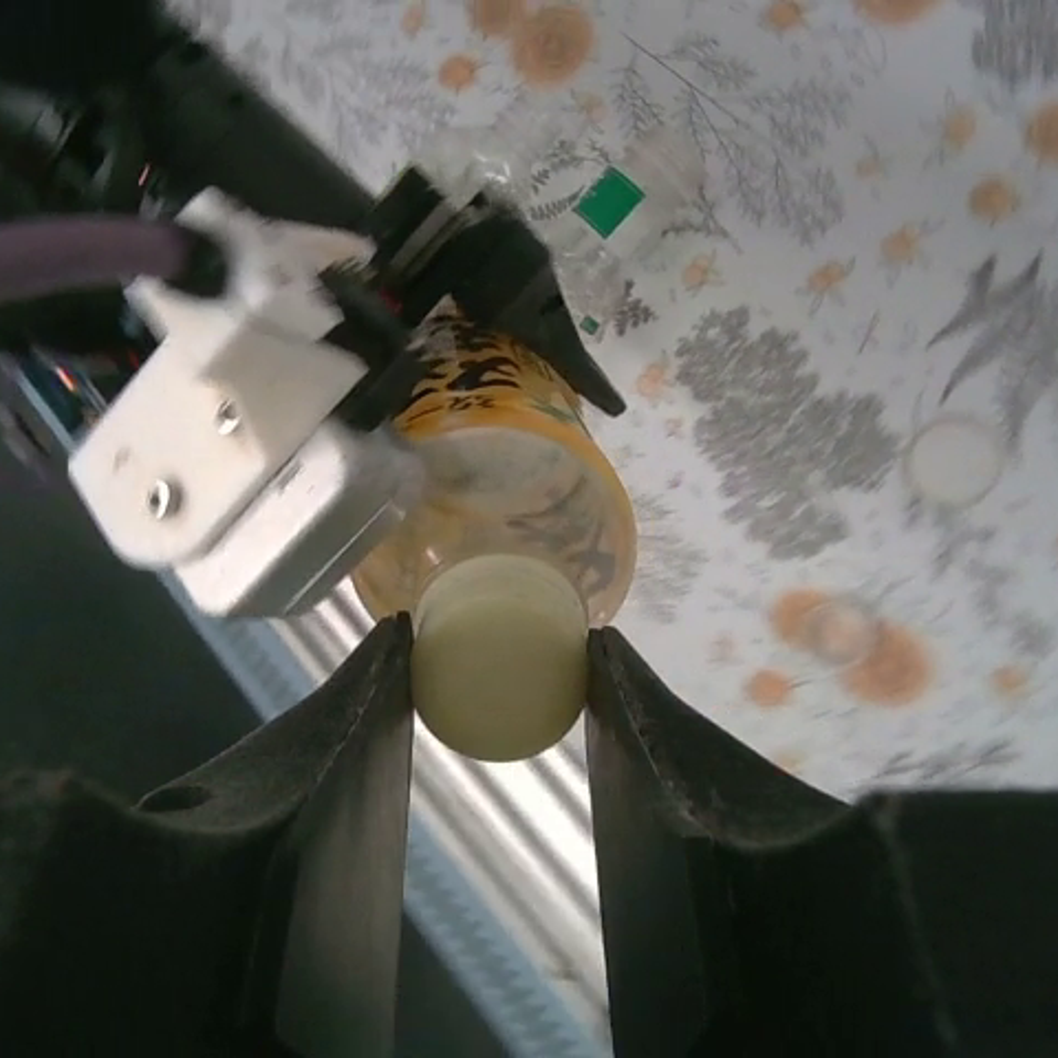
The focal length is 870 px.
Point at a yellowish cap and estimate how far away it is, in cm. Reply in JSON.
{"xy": [499, 673], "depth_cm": 13.7}
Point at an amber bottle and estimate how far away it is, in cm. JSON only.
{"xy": [514, 452], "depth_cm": 17.1}
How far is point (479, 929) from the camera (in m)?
0.475
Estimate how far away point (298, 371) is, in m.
0.123
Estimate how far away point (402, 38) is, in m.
0.498
